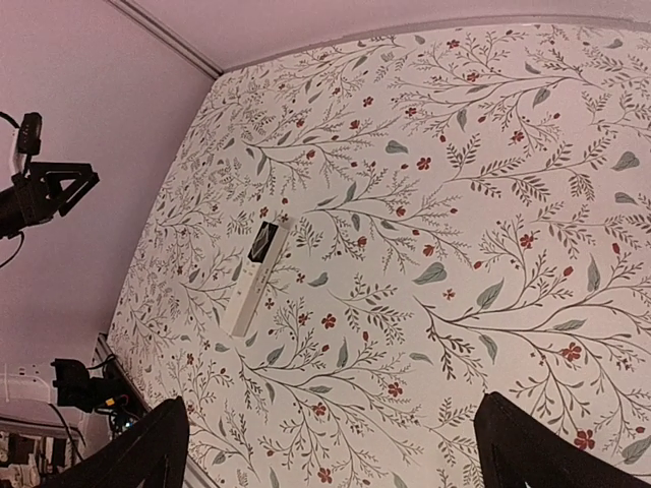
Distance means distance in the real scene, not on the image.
(1) Please estimate how far the point at (x=564, y=311) lies from the point at (x=377, y=309). Answer in a sentence.
Solution: The segment joining the point at (x=564, y=311) and the point at (x=377, y=309) has a length of 178 millimeters.
(2) Please estimate how far the point at (x=504, y=13) lies from the point at (x=379, y=202). Answer in a sentence.
Solution: The segment joining the point at (x=504, y=13) and the point at (x=379, y=202) has a length of 323 millimeters.
(3) Please estimate how far the point at (x=179, y=119) lies from the point at (x=283, y=59). Answer in a sentence.
Solution: The segment joining the point at (x=179, y=119) and the point at (x=283, y=59) has a length of 329 millimeters.
(4) Estimate the camera's range to the point at (x=179, y=119). Answer in a sentence.
Solution: The distance from the camera to the point at (x=179, y=119) is 778 millimeters.
(5) Where along the depth axis is the point at (x=377, y=309), counting from the camera? Answer in a sentence.
Solution: The distance from the camera to the point at (x=377, y=309) is 340 millimeters.
(6) Find the distance between the point at (x=564, y=311) and the camera. Answer in a sentence.
Solution: The distance between the lens and the point at (x=564, y=311) is 239 millimeters.
(7) Which one's further back, the point at (x=283, y=59) or the point at (x=379, y=202)? Answer in a sentence.
Solution: Checking the point at (x=283, y=59) against the point at (x=379, y=202), the farther from the camera turns out to be the point at (x=283, y=59).
(8) Estimate the distance between the camera and the point at (x=130, y=273). Answer in a sentence.
Solution: The point at (x=130, y=273) lies at roughly 694 millimeters from the camera.
